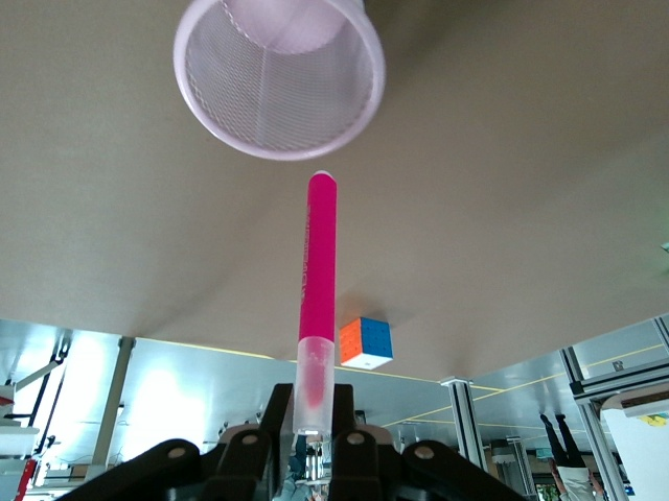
is the spot at pixel column 583, row 257 more distant from the lens than the pink marker @ column 317, row 272 Yes
Identify the one closer to the camera: the spot at pixel column 527, row 116 or the spot at pixel column 352, row 286. The spot at pixel column 527, row 116
Looking at this photo, is the spot at pixel column 470, row 207 or the spot at pixel column 422, row 95 farther from where the picture was taken? The spot at pixel column 470, row 207
what is distance of the spot at pixel column 498, row 161 to the camera
(in cm) 35.5cm
What's the distance from my viewpoint to the spot at pixel column 84, row 181, in cm? 34.8cm
I want to know how far the pink marker @ column 317, row 272 is from the spot at pixel column 352, row 286. (in cm) 38.3cm
